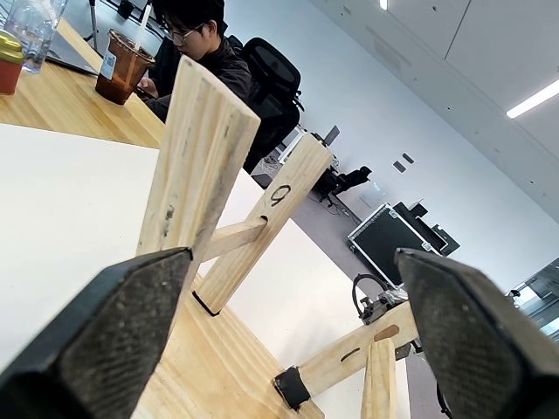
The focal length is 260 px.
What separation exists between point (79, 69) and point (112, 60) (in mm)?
96

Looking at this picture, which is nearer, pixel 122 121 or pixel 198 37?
pixel 122 121

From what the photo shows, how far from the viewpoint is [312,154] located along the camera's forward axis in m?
0.23

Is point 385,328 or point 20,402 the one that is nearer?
point 20,402

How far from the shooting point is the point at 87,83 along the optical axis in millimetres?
537

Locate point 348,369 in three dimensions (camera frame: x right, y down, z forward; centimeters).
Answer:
(6.2, 14.4, 27.5)

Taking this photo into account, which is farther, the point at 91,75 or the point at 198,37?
the point at 198,37

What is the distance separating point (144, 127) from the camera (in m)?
0.57

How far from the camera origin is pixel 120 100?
55.7 cm

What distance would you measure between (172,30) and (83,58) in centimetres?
47.9

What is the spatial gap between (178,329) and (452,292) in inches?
10.26

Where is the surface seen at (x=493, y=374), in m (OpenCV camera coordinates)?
(0.042, 0.029, 0.053)

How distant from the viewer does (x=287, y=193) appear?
24.5 centimetres

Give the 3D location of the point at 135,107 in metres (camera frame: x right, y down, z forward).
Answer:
(-0.349, -0.283, 0.609)

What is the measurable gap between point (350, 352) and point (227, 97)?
0.851 feet

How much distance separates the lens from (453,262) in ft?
0.25

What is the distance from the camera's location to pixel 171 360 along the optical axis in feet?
0.78

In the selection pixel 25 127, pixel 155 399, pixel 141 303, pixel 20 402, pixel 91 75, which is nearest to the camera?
pixel 20 402

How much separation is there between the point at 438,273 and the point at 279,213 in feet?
0.62

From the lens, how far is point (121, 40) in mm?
498

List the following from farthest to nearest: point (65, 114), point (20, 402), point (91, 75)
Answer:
point (91, 75) > point (65, 114) > point (20, 402)

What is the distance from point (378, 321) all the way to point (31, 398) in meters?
0.27

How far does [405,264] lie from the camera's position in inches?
3.49
